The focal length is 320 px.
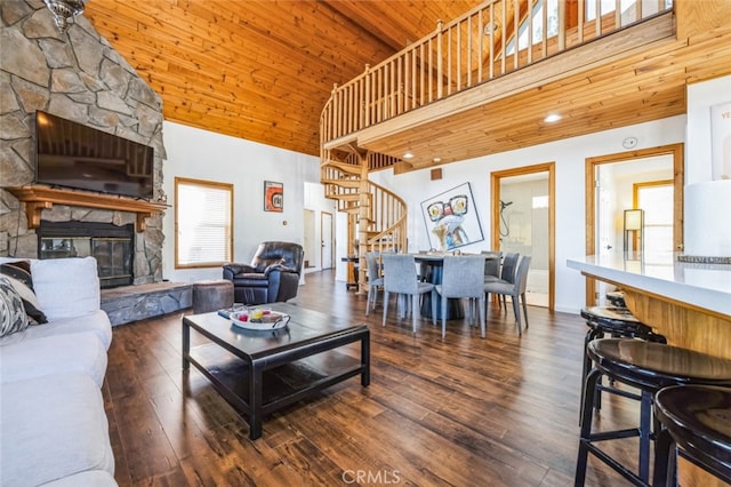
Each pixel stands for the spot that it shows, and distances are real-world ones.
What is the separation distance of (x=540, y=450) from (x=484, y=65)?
6698 mm

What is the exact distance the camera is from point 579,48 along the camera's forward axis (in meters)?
2.65

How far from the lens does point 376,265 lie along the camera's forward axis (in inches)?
164

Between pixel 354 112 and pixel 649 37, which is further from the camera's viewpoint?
pixel 354 112

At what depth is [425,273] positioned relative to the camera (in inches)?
169

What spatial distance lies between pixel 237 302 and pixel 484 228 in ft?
13.1

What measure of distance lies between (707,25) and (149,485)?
4.08m

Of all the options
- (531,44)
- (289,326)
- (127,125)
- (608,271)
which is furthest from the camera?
(127,125)

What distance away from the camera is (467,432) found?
163 centimetres

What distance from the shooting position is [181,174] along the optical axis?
5.31m

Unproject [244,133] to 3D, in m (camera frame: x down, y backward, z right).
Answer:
(-2.05, -6.00, -2.24)

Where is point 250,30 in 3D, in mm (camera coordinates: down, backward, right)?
(-3032, -4598, -1634)

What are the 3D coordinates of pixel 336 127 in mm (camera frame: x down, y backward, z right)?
(-1862, -5188, -468)

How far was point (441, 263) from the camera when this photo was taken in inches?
149

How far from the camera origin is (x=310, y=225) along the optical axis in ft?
32.7

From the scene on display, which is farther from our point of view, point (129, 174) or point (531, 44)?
point (129, 174)

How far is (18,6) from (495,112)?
5171mm

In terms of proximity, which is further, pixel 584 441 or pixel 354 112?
pixel 354 112

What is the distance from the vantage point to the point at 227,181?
19.3 feet

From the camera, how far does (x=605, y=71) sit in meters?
2.68

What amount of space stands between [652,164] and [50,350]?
7681 millimetres

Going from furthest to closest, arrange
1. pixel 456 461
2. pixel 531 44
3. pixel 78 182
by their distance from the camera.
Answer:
pixel 78 182, pixel 531 44, pixel 456 461

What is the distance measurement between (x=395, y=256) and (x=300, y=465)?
91.7 inches
